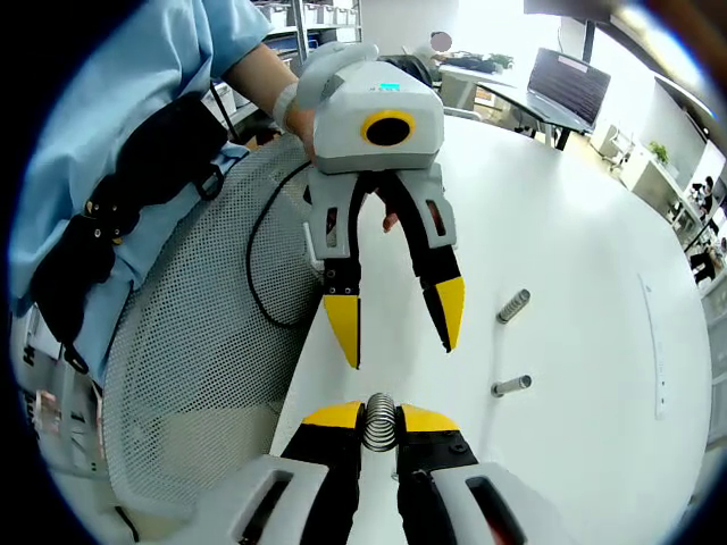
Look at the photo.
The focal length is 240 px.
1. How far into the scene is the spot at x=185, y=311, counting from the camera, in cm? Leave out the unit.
17.8
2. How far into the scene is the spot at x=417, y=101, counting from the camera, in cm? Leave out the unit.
8.8
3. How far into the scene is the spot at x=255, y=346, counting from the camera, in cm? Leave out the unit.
23.6
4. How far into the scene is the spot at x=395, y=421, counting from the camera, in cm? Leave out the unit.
9.6
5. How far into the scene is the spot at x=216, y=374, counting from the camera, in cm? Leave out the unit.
19.6
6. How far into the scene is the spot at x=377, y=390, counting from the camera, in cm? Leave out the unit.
22.0
